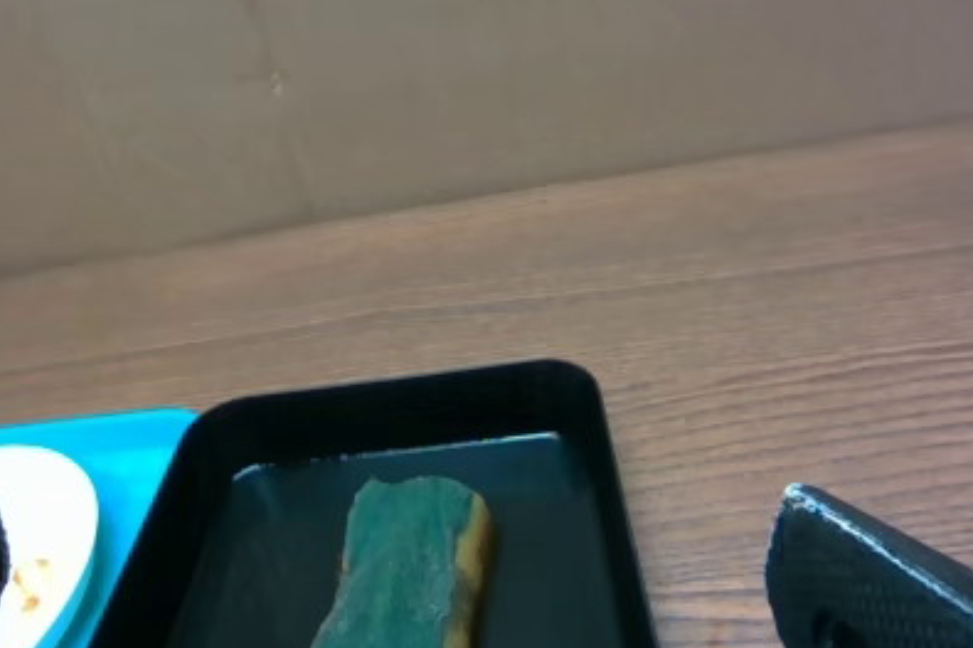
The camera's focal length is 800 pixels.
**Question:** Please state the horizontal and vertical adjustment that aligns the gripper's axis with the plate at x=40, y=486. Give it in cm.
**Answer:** The gripper should go 16.8 cm left and 20.3 cm down.

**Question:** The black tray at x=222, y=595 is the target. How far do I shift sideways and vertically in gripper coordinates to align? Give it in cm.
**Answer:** Shift 6.5 cm left and 19.5 cm down.

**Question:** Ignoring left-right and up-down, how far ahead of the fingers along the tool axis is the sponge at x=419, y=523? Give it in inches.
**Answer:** 6.1 in forward.

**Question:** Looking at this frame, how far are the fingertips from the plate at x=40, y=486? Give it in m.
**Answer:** The gap is 0.349 m.

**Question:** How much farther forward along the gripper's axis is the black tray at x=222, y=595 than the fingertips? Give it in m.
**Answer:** Roughly 0.160 m ahead of the tips.

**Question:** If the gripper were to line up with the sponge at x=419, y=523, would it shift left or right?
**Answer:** Right for the sponge at x=419, y=523.

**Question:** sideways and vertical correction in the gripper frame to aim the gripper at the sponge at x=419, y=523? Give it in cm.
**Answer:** Move 1.3 cm right and 15.3 cm down.

